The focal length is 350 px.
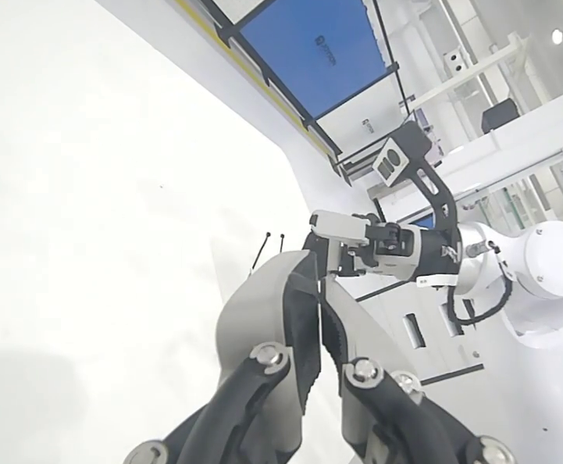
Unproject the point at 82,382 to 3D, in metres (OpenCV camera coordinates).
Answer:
(-0.121, 0.094, 0.217)

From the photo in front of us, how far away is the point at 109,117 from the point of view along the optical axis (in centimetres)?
33.9

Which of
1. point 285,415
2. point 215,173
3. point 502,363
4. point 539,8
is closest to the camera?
point 285,415

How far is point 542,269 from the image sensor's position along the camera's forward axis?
11.25 inches

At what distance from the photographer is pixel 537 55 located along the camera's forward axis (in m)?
3.925

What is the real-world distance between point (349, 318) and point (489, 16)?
211.80 inches

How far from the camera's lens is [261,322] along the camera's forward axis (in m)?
0.097

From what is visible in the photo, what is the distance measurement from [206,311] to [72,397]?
0.142 metres

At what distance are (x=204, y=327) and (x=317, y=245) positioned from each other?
0.131 meters

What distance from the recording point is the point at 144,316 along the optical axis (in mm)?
278

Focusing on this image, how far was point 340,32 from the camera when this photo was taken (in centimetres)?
214.5

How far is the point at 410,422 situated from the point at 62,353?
8.63 inches

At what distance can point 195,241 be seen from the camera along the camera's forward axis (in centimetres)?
37.6

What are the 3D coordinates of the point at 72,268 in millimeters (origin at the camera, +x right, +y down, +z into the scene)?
(-139, 26, 245)

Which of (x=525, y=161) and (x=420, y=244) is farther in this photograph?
(x=525, y=161)

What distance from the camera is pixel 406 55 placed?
425.9cm

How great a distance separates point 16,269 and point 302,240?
0.410 m

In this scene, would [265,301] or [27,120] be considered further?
[27,120]

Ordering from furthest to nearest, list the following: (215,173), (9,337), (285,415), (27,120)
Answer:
1. (215,173)
2. (27,120)
3. (9,337)
4. (285,415)

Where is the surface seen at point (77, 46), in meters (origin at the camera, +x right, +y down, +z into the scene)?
(-0.177, -0.161, 0.339)

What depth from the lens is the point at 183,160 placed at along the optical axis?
0.418 meters

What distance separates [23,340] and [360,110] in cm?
300.3

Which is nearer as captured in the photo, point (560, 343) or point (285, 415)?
point (285, 415)
